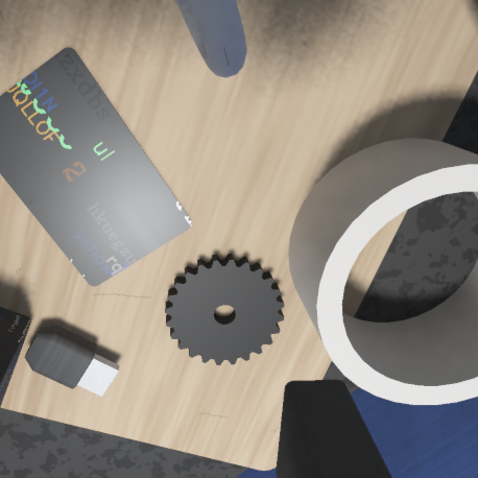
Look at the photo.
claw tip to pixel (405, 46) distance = 19.0 cm.
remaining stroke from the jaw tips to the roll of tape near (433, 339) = 12.1 cm.
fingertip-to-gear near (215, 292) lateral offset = Right by 4.1 cm.
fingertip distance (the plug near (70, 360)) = 15.3 cm.
